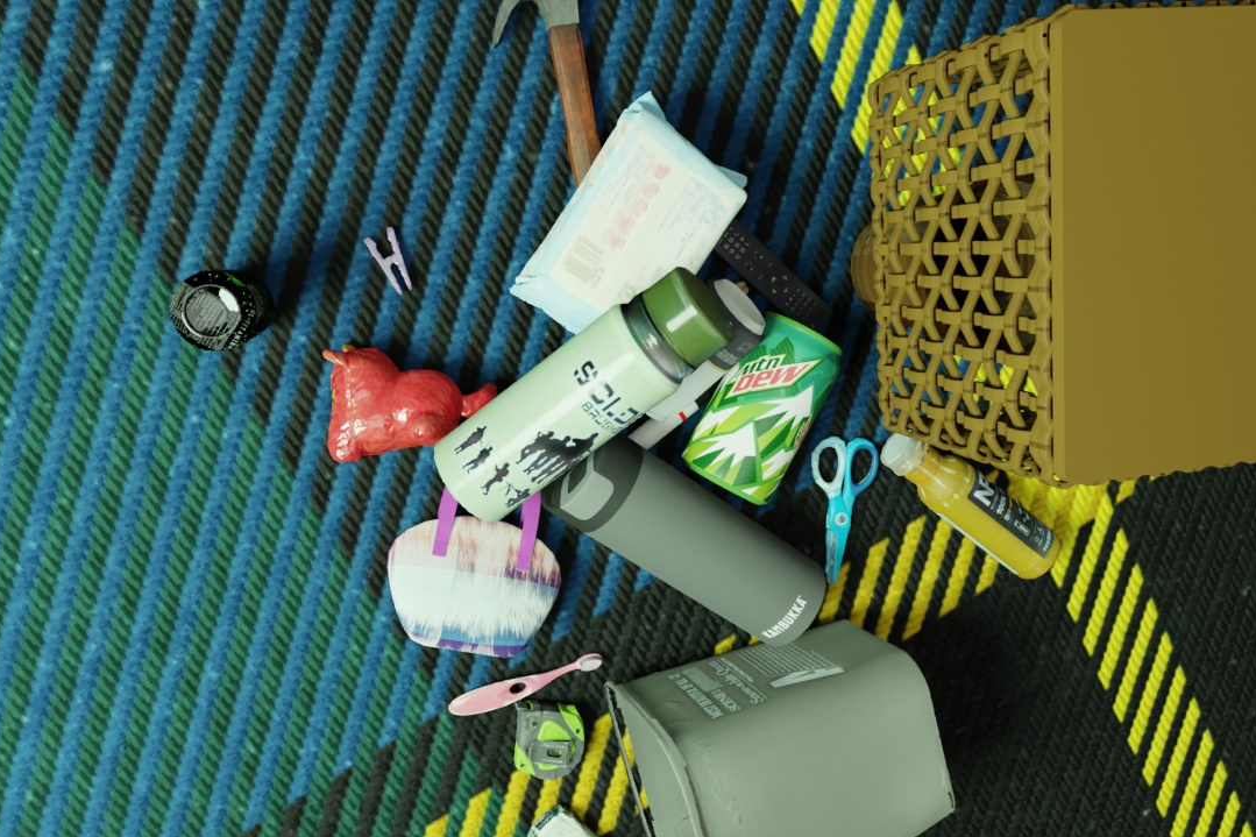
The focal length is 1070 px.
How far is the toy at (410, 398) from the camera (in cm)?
81.8
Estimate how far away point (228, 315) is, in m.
0.720
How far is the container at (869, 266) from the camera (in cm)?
86.0
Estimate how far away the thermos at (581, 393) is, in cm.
77.5
